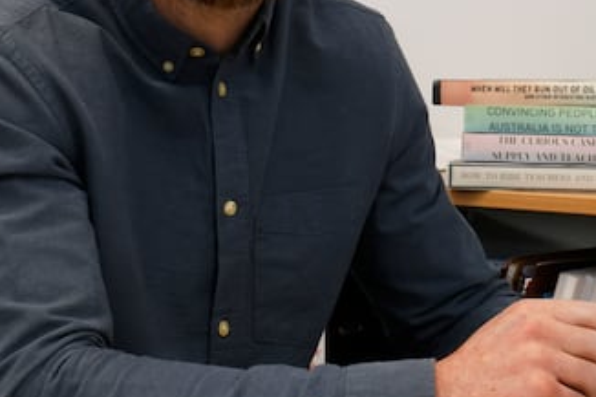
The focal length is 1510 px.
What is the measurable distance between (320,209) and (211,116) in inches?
5.9

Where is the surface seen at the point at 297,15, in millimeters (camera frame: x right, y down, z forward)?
(-1, -181, 1485)

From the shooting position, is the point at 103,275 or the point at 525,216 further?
the point at 525,216

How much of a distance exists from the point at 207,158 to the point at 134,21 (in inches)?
5.5

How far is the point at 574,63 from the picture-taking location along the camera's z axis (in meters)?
2.14

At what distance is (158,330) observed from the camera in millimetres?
1336

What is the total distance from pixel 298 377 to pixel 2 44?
401 mm

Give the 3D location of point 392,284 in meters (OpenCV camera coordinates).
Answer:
(0.09, 0.09, 1.52)

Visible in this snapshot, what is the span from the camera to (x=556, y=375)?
41.7 inches

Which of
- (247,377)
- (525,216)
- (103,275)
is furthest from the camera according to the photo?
(525,216)

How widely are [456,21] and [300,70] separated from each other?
85cm

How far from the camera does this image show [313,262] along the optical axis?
142 centimetres

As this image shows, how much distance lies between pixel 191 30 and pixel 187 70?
0.05 metres

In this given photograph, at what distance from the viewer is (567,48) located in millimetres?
2142

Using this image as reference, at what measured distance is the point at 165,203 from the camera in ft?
4.35

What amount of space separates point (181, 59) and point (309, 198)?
0.60 ft

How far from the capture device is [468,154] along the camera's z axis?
1.90m

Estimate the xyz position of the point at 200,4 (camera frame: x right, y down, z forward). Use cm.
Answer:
(-9, -18, 136)

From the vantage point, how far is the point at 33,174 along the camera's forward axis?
1174mm

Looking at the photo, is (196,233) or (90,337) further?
(196,233)

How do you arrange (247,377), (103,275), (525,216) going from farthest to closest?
1. (525,216)
2. (103,275)
3. (247,377)

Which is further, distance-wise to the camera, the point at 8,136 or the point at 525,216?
the point at 525,216

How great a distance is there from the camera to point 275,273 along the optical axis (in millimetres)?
1394
